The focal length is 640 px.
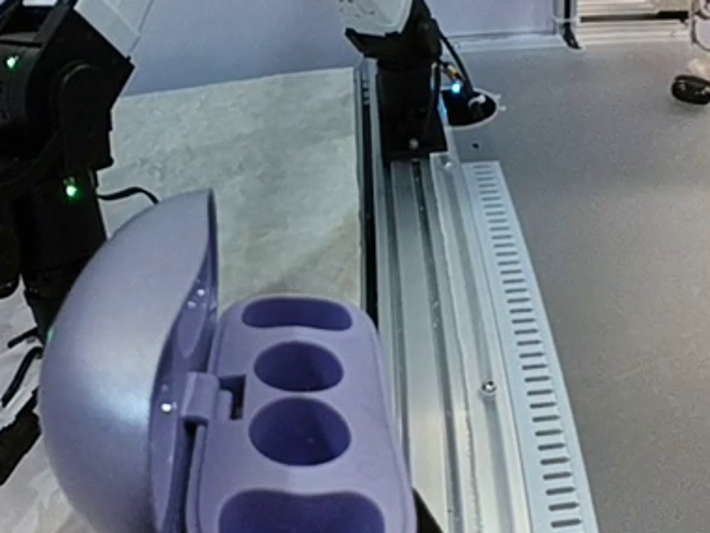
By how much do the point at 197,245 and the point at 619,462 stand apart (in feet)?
1.215

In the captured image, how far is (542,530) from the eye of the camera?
1.137ft

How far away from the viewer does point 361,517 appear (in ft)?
0.237

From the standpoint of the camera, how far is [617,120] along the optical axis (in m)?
0.664

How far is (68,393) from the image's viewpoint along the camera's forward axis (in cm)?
6.6

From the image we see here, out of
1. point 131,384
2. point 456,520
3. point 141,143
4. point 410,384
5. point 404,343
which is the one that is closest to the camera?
point 131,384

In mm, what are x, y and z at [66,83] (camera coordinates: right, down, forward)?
(-138, -86, 274)

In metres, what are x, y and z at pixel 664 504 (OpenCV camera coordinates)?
(0.190, 0.148, 0.344)

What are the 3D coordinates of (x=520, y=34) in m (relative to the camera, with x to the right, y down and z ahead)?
(0.245, -0.329, 0.860)

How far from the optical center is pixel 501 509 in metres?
0.361

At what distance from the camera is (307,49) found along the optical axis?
879 millimetres

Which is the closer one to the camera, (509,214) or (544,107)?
(509,214)

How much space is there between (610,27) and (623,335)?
1.989 feet

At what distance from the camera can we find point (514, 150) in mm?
641

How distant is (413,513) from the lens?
7.4cm

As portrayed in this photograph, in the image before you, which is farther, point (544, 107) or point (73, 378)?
point (544, 107)

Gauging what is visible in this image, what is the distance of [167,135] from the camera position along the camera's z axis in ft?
2.453

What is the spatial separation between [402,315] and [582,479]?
0.620 feet

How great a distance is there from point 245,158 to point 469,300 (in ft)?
1.055

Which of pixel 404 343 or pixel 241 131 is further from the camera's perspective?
pixel 241 131

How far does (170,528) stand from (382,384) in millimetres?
37

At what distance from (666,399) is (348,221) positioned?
31.7 cm

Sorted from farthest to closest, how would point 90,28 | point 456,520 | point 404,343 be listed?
point 404,343 > point 456,520 > point 90,28
